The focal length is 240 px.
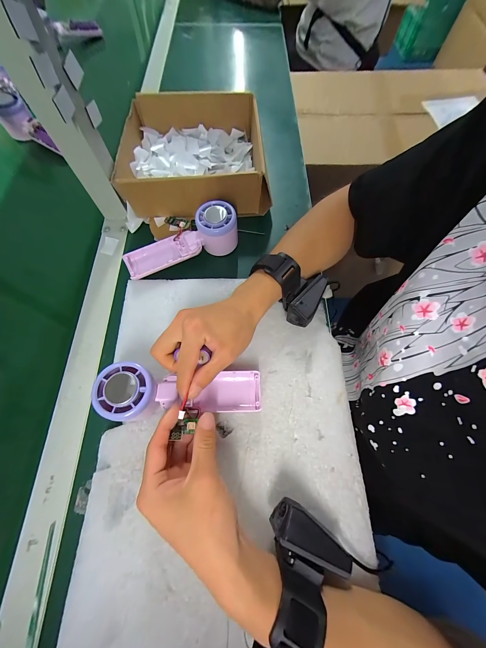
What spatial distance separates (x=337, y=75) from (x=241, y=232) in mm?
676

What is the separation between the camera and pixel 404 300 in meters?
0.221

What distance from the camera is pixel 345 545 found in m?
0.231

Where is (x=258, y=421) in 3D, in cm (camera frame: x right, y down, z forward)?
(1.7, 11.1, 27.4)

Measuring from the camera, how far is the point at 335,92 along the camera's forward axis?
65.0cm

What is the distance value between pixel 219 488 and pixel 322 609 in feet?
0.368

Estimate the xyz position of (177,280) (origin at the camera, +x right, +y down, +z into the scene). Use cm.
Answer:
(-9.1, -6.1, 33.8)

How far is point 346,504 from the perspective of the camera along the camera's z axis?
0.243 m

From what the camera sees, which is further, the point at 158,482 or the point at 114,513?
the point at 114,513

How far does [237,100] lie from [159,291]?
36.0cm

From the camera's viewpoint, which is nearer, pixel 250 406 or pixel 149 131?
pixel 250 406

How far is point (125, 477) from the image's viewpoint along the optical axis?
252 millimetres

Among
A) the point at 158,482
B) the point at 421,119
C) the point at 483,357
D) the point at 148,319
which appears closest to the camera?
the point at 483,357

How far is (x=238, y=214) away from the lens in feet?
1.278

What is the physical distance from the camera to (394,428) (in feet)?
0.735

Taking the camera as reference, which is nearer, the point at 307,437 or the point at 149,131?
the point at 307,437

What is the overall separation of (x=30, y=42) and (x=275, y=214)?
1.029 feet

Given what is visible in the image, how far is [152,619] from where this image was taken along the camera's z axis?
206 mm

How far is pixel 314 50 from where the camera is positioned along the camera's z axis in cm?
85.0

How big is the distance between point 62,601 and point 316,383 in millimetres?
315

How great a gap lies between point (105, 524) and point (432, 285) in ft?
1.229

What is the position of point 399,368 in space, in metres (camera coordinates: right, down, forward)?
(0.142, 0.040, 0.219)

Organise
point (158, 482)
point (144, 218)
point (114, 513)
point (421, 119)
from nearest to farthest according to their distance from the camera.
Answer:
point (158, 482)
point (114, 513)
point (144, 218)
point (421, 119)
